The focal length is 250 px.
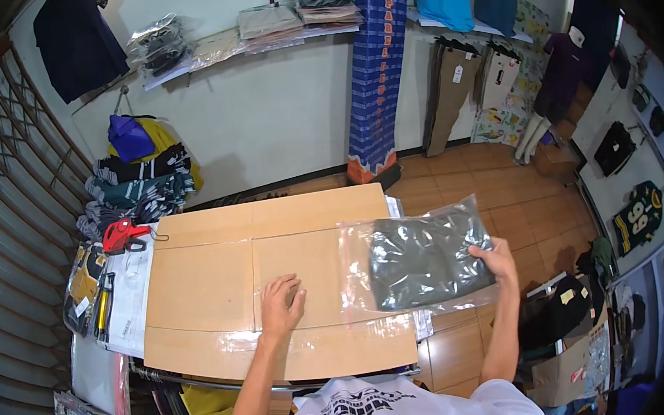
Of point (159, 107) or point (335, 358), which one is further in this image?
point (159, 107)

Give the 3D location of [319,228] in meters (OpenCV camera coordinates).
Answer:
(-0.033, 0.057, 0.679)

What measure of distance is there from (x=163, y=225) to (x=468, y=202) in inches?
35.91

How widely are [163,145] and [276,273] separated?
1.226 metres

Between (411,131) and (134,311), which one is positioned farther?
(411,131)

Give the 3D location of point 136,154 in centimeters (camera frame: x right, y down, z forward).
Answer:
(-106.3, -29.6, 105.1)

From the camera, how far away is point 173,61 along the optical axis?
911 millimetres

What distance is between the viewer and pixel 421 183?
187.4 cm

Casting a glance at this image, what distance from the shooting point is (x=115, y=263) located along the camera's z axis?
0.631 meters

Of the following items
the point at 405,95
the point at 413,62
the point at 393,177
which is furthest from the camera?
the point at 393,177

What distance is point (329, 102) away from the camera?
5.172 feet

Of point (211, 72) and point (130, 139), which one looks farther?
point (211, 72)

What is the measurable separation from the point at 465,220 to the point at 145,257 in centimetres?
95.2

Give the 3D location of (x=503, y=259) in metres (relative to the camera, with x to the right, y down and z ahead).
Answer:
(0.368, 0.108, 0.437)

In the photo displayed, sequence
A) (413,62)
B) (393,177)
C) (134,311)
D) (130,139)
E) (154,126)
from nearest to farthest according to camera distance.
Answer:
1. (134,311)
2. (130,139)
3. (154,126)
4. (413,62)
5. (393,177)

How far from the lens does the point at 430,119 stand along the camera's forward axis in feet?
5.668

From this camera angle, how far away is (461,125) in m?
1.968

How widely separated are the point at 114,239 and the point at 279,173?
1.399 m

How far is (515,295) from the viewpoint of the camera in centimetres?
39.4

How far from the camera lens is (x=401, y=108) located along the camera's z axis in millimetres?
1696

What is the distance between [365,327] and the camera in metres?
0.531

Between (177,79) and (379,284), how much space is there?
1.560 metres

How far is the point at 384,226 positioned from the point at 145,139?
135.2cm
